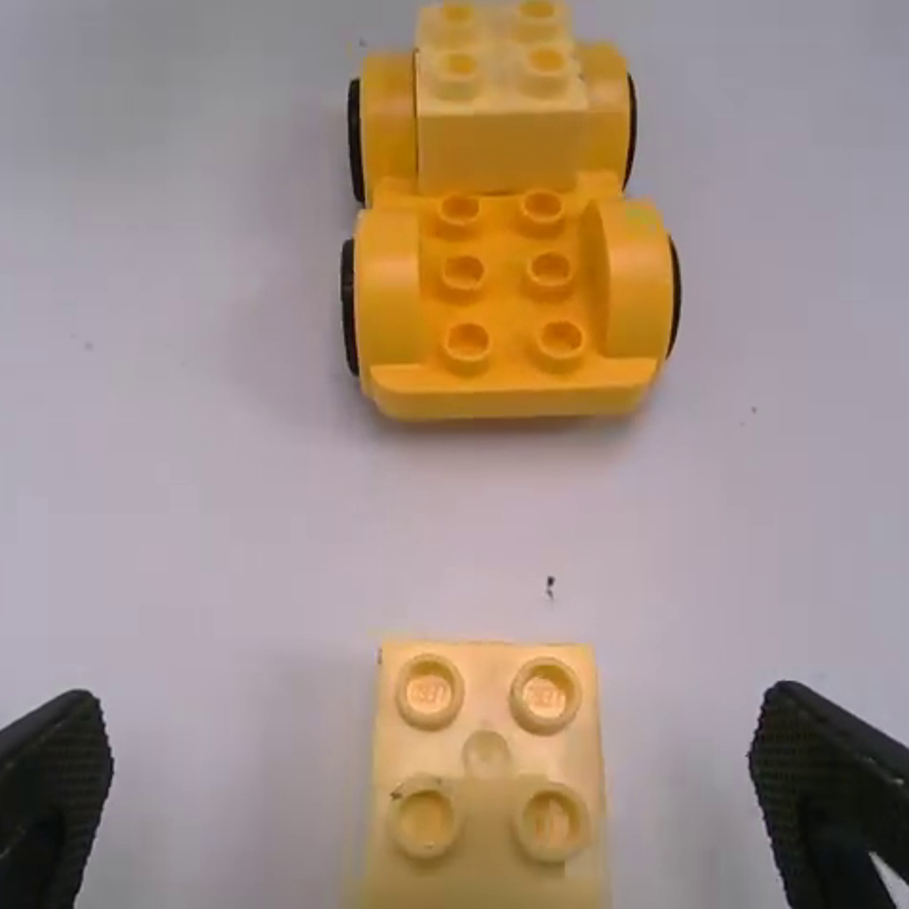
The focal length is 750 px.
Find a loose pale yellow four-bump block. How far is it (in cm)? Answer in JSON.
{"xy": [487, 805], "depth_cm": 9.9}
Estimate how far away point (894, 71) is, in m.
0.200
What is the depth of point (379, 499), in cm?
14.2
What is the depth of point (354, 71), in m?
0.202
